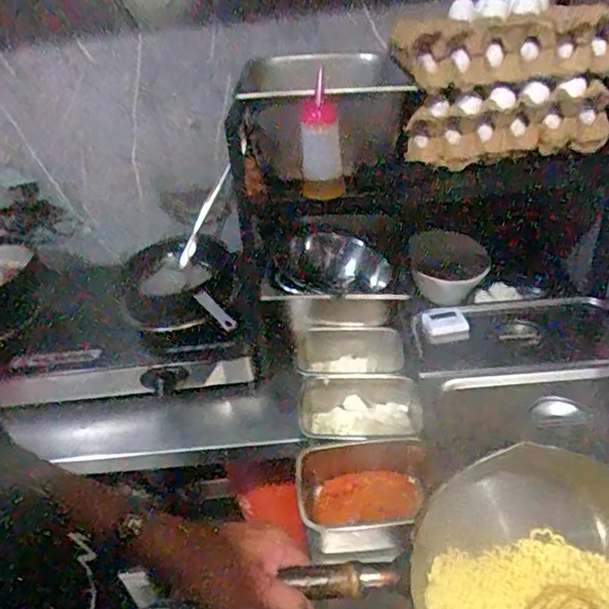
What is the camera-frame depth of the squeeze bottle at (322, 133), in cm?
80.9
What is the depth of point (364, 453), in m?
0.70
